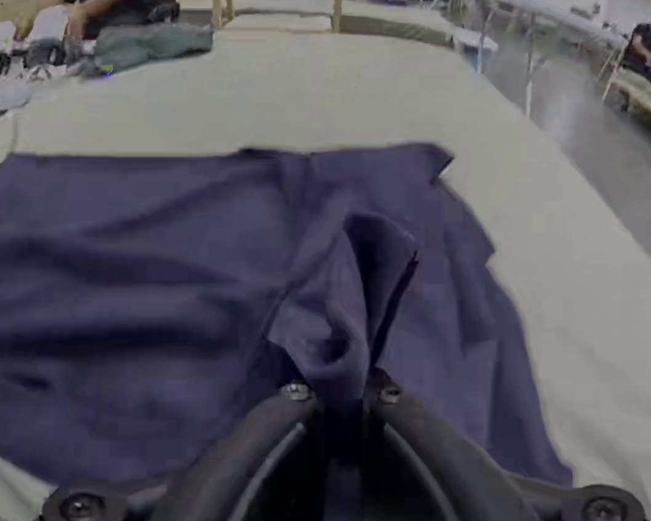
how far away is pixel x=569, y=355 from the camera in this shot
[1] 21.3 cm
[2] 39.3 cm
1
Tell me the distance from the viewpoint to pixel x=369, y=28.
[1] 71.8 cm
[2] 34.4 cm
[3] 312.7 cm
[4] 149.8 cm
4
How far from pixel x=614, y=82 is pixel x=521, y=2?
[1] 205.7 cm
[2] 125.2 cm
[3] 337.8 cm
3
